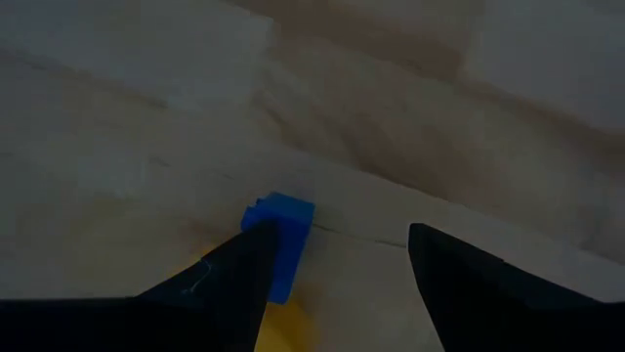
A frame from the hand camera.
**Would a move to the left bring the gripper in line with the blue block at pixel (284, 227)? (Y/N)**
Y

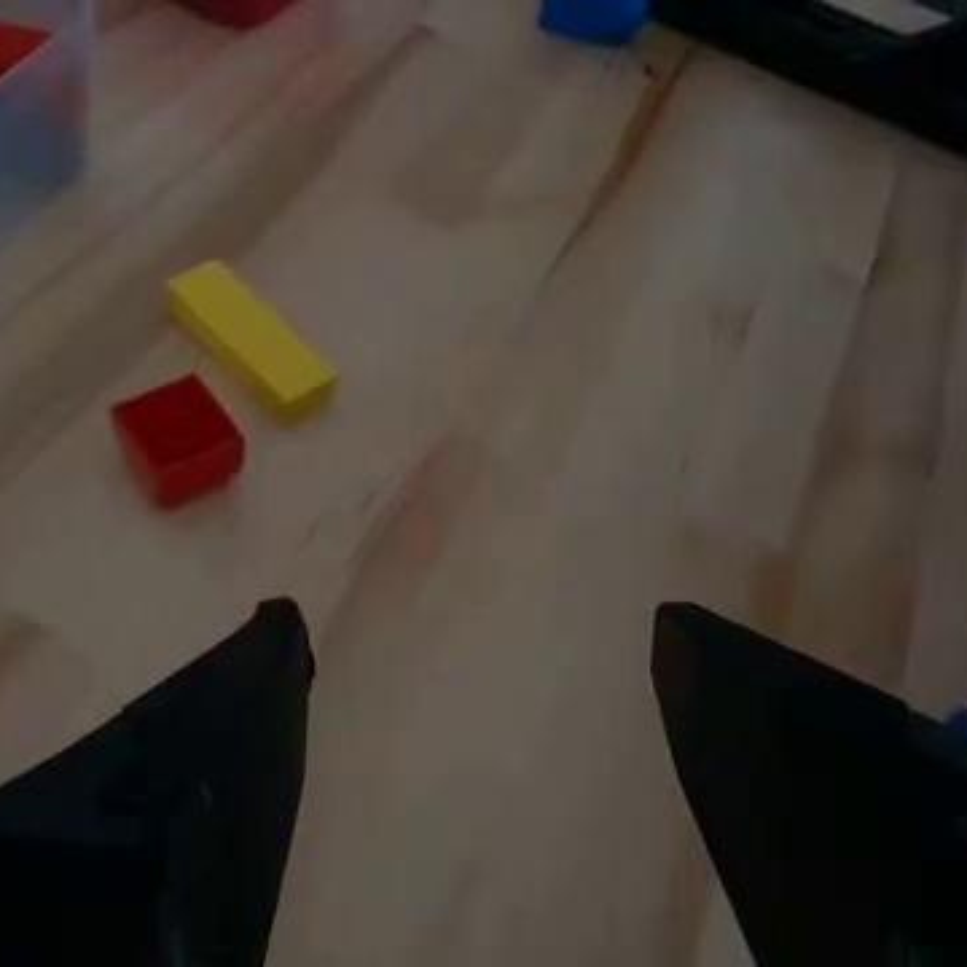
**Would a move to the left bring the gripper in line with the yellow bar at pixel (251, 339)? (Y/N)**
Y

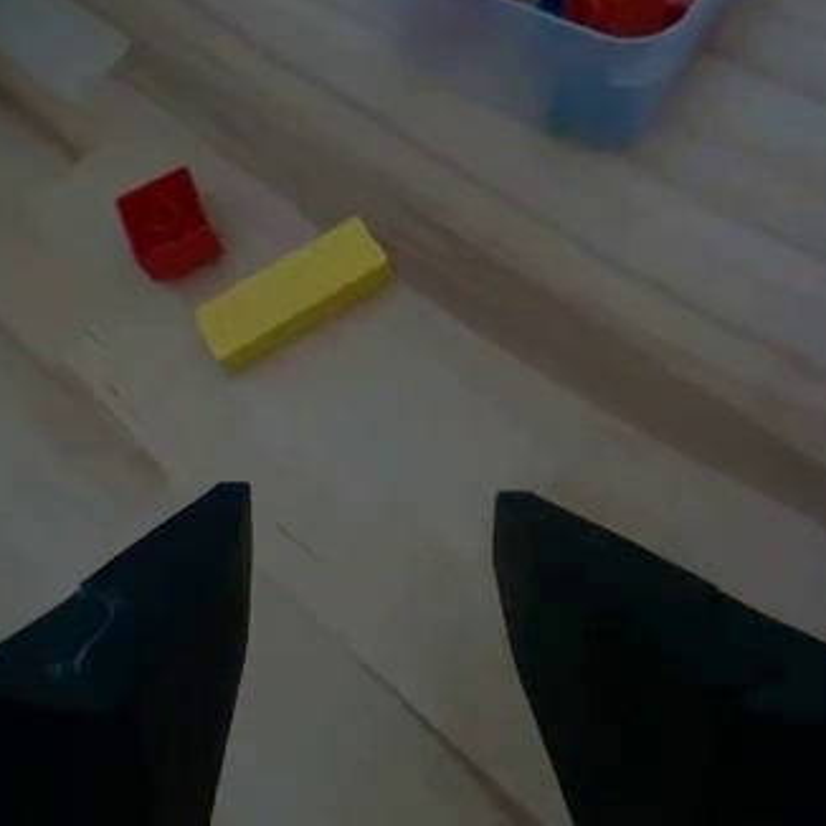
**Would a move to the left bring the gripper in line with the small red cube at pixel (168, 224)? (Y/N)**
Y

